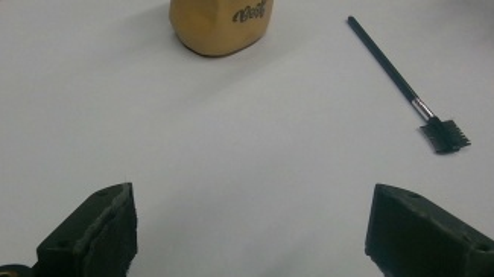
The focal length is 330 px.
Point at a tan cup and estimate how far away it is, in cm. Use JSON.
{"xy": [219, 26], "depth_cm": 24.6}
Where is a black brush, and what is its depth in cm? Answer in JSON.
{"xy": [447, 140], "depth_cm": 22.5}
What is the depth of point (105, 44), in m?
0.276
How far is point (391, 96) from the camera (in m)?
0.253
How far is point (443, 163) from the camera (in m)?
0.218
